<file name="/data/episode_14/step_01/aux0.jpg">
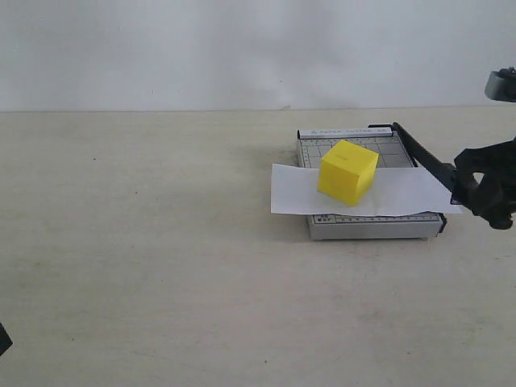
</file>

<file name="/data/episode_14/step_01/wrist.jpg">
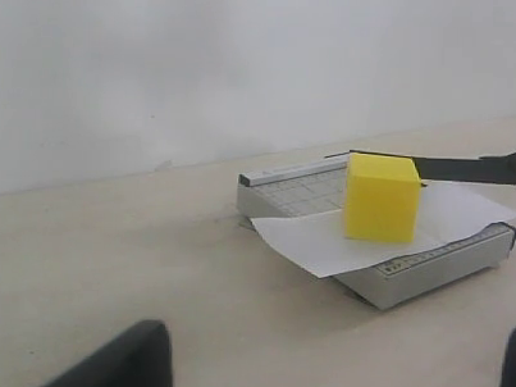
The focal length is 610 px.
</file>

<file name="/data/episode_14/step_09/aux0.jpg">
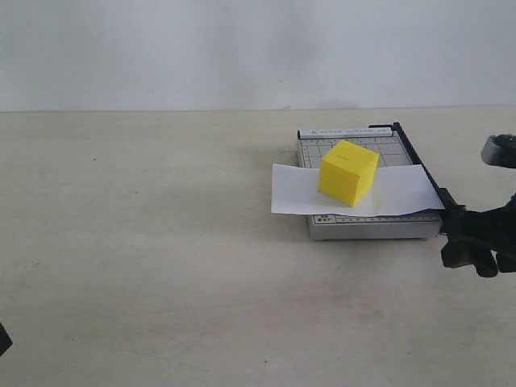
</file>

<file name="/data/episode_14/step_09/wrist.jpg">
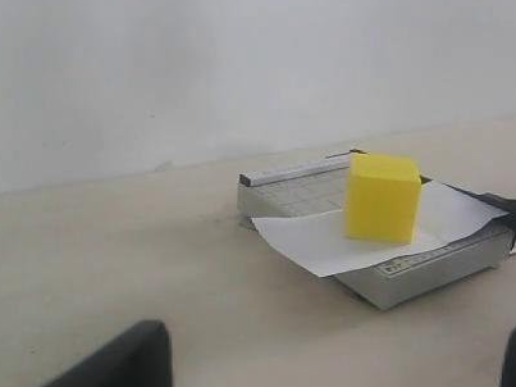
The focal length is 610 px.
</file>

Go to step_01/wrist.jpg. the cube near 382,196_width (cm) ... 6.4
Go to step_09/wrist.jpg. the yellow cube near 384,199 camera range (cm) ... 53.7
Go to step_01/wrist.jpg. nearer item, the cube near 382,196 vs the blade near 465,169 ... cube
